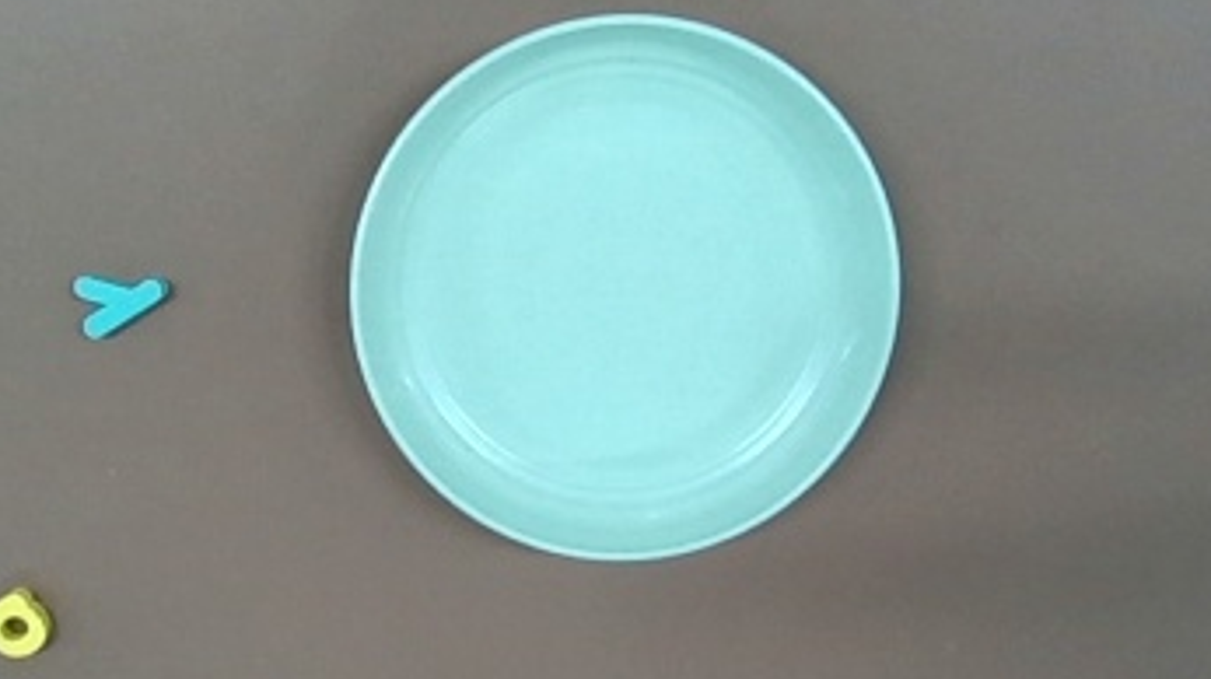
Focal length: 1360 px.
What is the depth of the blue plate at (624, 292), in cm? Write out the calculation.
True size ~ 19.7 cm
Edge pixels: (351, 287), (897, 287)
Size in the image = 897 - 351 = 546 px
Distance from the camera = focal length * true size / size in the image = 1360 * 19.7 / 546 = 49.1 cm
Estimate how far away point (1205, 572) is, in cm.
54.8
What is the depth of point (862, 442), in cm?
53.1
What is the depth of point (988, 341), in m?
0.519
